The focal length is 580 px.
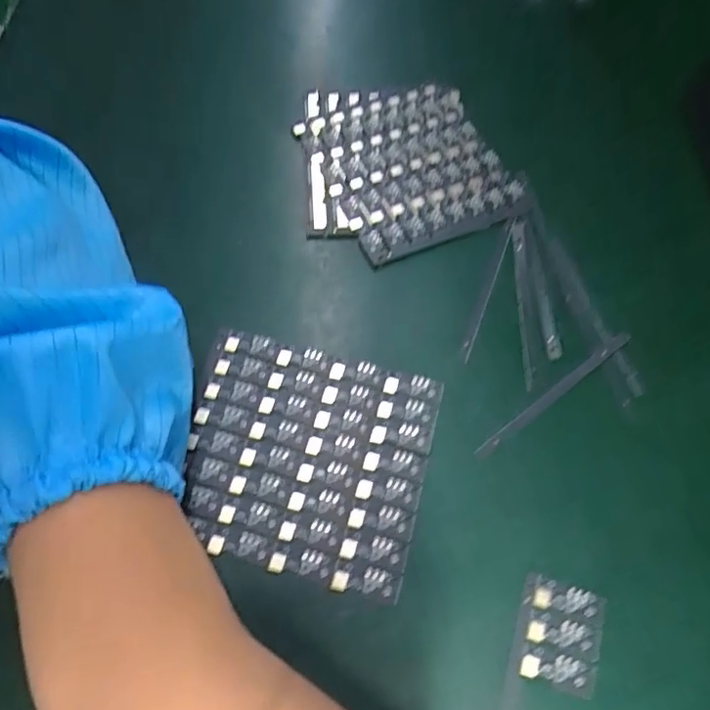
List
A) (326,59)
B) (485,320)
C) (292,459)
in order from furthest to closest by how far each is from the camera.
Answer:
(326,59) → (485,320) → (292,459)

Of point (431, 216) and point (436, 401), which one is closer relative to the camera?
point (436, 401)

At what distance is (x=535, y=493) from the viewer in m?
0.241

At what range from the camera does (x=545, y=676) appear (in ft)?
0.693

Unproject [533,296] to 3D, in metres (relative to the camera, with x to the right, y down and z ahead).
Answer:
(0.087, -0.028, 0.285)

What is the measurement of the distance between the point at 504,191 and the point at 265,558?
0.219m

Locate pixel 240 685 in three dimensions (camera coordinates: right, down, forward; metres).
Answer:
(-0.032, 0.092, 0.163)

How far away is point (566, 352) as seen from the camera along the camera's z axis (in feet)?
0.894

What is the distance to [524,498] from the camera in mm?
239

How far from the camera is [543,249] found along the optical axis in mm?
304

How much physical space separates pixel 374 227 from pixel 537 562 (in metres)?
0.174

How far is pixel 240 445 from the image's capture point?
247mm

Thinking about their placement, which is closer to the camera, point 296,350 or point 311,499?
point 311,499

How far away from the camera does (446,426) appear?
0.826 ft

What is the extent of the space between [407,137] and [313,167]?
0.056m

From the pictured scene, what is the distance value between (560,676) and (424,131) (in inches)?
10.72

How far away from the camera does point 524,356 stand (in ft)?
0.885

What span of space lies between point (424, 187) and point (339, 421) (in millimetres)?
139

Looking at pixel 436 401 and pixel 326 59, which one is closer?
pixel 436 401

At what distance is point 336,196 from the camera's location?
0.308 m

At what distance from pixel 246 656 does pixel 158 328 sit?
0.342ft

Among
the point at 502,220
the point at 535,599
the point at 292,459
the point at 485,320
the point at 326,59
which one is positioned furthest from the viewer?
the point at 326,59

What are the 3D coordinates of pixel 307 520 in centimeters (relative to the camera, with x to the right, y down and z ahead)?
(-1.9, 6.6, 23.3)
